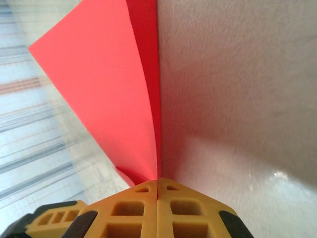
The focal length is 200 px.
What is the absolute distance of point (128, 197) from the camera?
2.85 inches

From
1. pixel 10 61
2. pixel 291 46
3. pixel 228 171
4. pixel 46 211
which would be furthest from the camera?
pixel 10 61

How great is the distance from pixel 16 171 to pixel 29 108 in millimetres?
193

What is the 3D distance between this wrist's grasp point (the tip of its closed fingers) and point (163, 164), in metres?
0.064

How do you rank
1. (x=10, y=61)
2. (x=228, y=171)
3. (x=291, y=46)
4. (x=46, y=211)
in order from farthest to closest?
(x=10, y=61) > (x=46, y=211) > (x=228, y=171) > (x=291, y=46)

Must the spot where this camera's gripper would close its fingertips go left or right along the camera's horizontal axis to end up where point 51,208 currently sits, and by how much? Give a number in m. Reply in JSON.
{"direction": "left", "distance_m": 0.090}

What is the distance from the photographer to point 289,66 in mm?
67

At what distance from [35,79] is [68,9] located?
49.3cm

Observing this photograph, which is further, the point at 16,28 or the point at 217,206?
the point at 16,28

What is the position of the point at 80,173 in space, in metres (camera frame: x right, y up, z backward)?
(-0.222, -0.162, -0.562)

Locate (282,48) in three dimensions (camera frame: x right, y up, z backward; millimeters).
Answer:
(43, 24, -66)

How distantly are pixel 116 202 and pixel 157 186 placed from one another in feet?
0.063

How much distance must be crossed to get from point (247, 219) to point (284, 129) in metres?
0.060

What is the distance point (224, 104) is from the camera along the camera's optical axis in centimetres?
9.3

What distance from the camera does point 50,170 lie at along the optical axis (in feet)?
2.052

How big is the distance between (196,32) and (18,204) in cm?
72.3

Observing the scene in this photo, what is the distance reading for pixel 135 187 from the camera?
0.082 m

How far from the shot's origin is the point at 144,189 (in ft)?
0.267

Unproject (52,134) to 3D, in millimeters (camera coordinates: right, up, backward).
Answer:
(-341, -56, -629)

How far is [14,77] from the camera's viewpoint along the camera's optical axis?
0.581 meters

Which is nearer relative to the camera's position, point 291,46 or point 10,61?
point 291,46

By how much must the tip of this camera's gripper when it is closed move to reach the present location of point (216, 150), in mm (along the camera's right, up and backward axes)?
(32, 16, -13)

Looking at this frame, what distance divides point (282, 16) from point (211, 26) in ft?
0.092

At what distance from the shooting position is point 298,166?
75 mm

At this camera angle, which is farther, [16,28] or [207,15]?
[16,28]

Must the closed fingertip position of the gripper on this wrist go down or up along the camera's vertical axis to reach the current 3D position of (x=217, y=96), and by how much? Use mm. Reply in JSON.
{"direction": "up", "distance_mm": 44}

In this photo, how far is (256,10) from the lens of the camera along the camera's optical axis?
0.225ft
